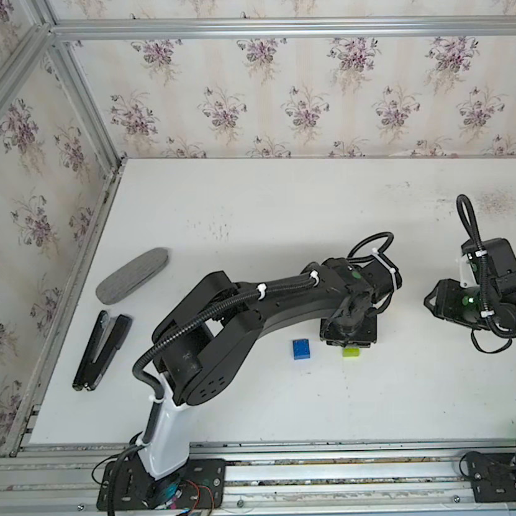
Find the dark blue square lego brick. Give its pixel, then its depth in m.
(301, 346), 0.877 m
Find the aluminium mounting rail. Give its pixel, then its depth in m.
(28, 484), 0.751 m
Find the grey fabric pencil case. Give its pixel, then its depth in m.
(128, 274), 0.952 m
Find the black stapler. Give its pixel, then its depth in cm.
(111, 330), 88.7 cm
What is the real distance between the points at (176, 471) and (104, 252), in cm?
56.2
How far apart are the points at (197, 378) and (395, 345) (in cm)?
51.1
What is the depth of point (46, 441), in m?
0.788
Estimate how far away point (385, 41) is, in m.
1.025
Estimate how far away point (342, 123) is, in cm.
118.1
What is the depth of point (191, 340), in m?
0.512
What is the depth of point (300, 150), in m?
1.235
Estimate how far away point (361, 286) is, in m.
0.666
